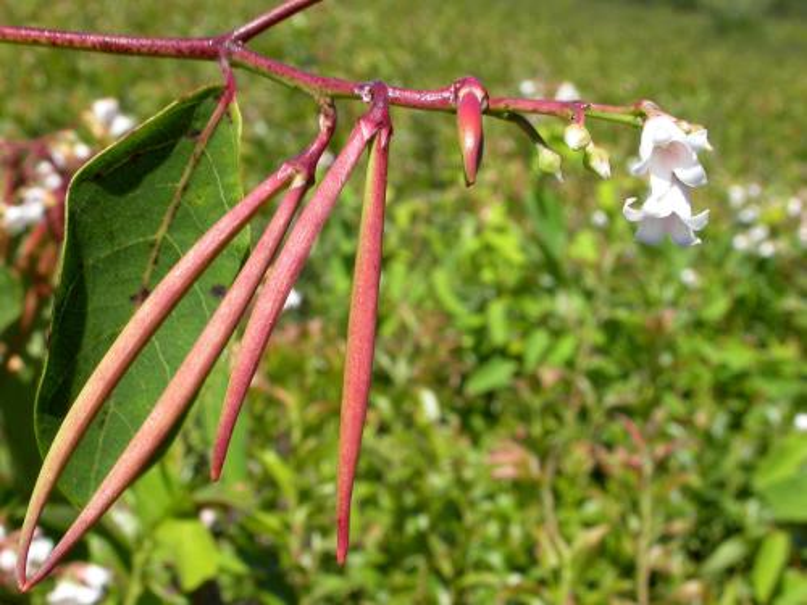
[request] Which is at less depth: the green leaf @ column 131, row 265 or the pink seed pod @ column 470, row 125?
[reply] pink seed pod
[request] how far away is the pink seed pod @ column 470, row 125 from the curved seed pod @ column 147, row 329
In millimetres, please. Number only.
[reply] 47
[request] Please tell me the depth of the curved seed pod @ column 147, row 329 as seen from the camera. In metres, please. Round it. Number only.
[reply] 0.20
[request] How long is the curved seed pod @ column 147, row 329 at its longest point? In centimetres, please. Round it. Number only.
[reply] 7
